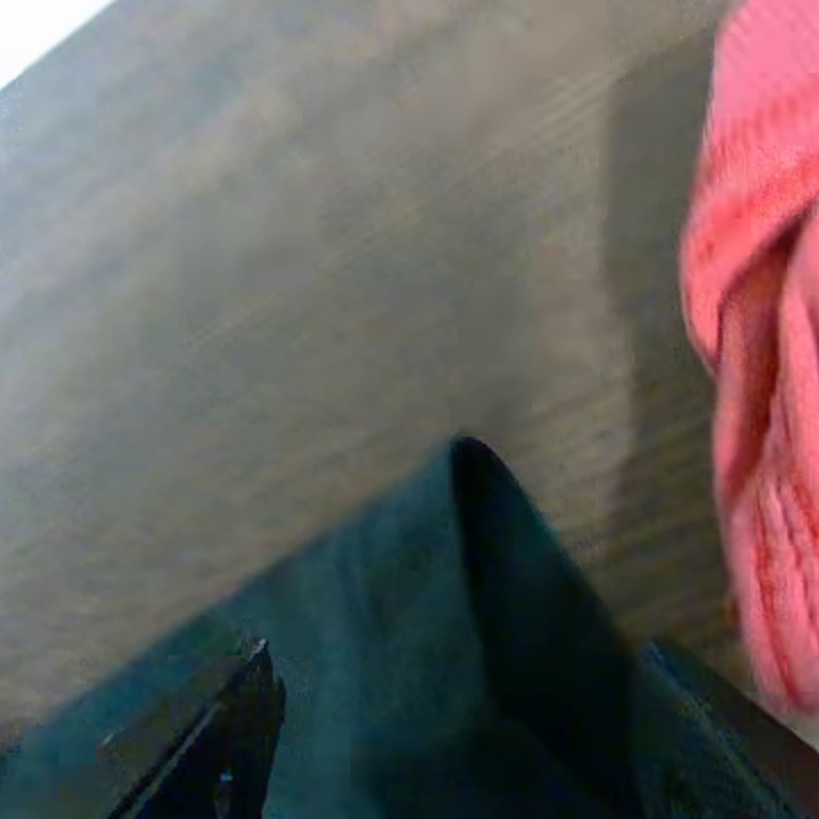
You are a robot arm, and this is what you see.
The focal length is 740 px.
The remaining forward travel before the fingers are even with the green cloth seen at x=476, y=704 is 1 cm.
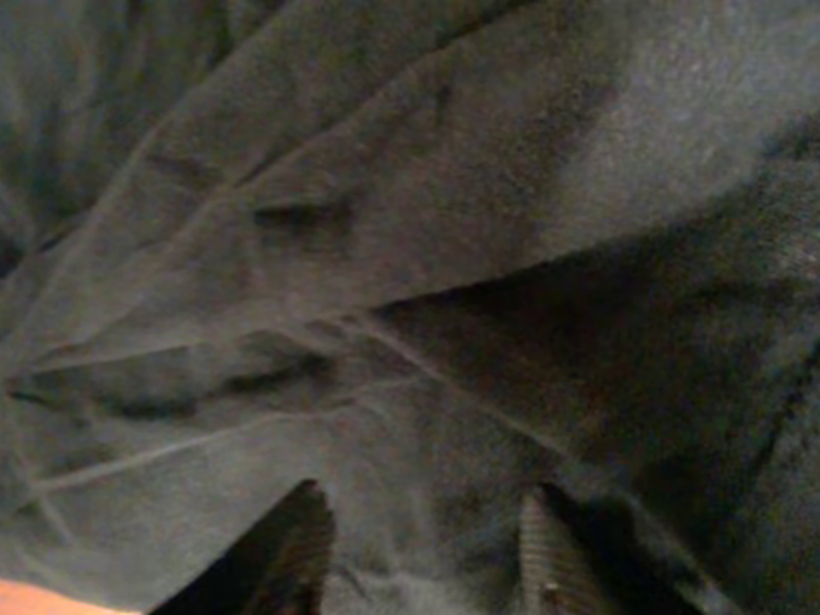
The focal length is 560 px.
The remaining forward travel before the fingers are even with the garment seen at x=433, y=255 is 3 cm.
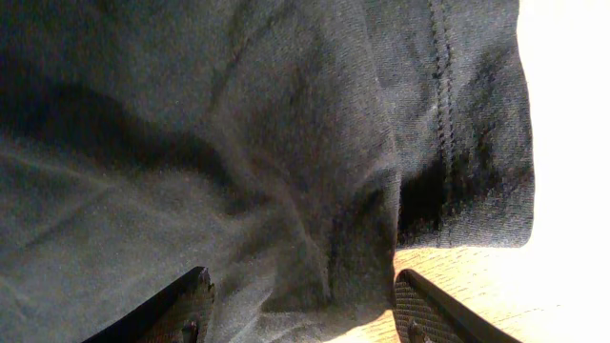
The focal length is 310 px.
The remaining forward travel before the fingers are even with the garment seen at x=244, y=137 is 3 cm.
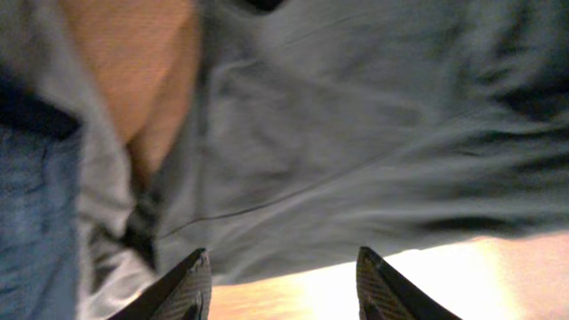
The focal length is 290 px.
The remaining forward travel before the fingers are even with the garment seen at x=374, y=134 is 13 cm.
